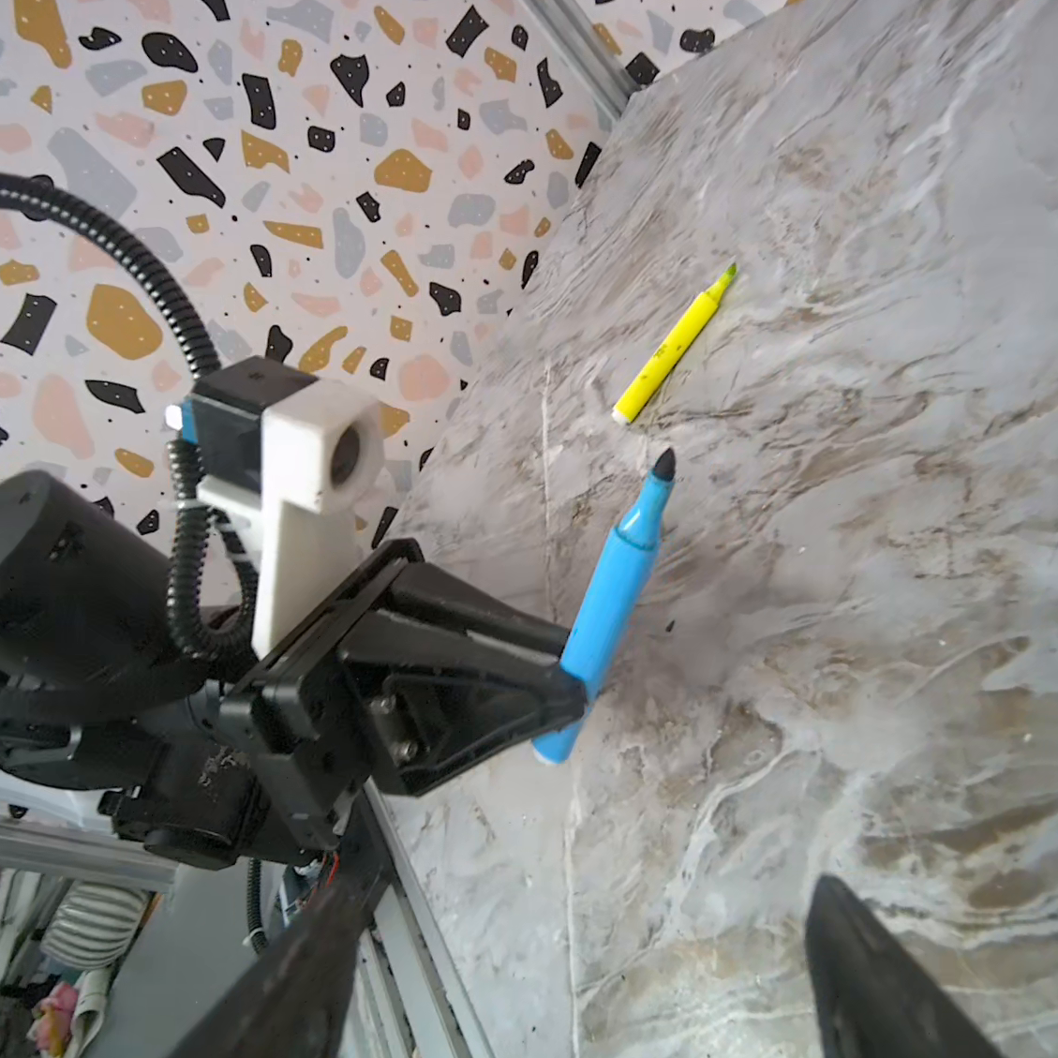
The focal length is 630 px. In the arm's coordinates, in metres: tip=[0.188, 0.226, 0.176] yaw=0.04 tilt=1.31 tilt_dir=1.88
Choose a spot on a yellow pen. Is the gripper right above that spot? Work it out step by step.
Yellow pen: pixel (673, 346)
Going straight down, the gripper lands at: (966, 1027)
Offset right in the picture ≈ -0.041 m
Offset up in the picture ≈ 0.357 m
Picture right, in the arm's axes = (cos(yaw), sin(yaw)) = (cos(0.04), sin(0.04)) = (0.999, 0.040)
Picture up, in the arm's axes = (-sin(yaw), cos(yaw)) = (-0.040, 0.999)
Move = offset right × picture right + offset up × picture up = -0.041 × (0.999, 0.040) + 0.357 × (-0.040, 0.999) = (-0.055, 0.355) m
Target = tip + move = (0.188, 0.226) + (-0.055, 0.355) = (0.133, 0.581) m
Length of the move = √((-0.055)² + 0.355²) = 0.359 m
Lined up (within 0.02 m)? 0.359 ≥ 0.02, so no
